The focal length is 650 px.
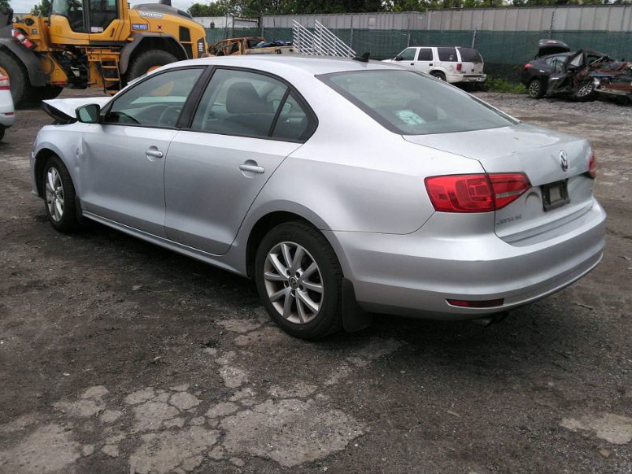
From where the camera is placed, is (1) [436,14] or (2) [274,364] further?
(1) [436,14]

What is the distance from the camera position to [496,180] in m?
3.08

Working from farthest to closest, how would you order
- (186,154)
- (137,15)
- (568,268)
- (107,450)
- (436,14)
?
(436,14), (137,15), (186,154), (568,268), (107,450)

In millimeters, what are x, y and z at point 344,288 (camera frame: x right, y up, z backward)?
(149, -268, -3405)

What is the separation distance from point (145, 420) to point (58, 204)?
3.19 m

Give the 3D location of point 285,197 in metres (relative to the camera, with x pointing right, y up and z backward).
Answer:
(-0.17, 0.22, -3.56)

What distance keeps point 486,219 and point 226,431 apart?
1.55 metres

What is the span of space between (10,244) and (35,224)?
61 cm

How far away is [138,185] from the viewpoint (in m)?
4.60

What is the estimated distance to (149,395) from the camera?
319 cm

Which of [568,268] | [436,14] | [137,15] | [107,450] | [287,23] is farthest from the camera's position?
[287,23]

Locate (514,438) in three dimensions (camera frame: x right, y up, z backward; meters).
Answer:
(0.88, -0.89, -2.90)

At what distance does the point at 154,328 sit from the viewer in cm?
391

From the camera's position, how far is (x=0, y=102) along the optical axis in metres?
9.66

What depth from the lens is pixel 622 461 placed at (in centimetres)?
276

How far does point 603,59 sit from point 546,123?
614 centimetres

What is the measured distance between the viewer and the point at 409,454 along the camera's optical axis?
9.11 feet

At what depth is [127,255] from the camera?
17.1 ft

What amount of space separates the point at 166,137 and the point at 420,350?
86.6 inches

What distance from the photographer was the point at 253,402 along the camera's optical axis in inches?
124

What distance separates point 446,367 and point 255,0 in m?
56.8

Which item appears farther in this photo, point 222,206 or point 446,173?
point 222,206

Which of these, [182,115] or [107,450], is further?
[182,115]
